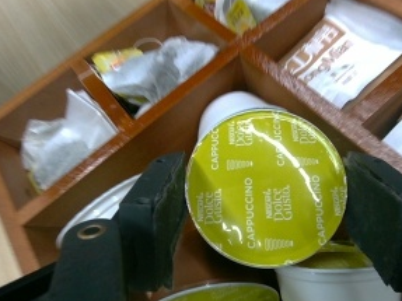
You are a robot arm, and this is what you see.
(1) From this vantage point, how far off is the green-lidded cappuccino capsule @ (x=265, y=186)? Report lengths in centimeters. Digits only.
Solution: 8.6
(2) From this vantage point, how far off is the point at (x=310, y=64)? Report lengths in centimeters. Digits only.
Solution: 14.6
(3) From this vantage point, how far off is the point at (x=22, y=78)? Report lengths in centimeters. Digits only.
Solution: 25.5
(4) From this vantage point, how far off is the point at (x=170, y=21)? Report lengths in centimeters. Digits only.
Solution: 17.9
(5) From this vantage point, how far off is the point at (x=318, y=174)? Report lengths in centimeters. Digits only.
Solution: 8.3
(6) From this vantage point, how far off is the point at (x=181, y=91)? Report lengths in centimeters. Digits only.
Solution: 13.9
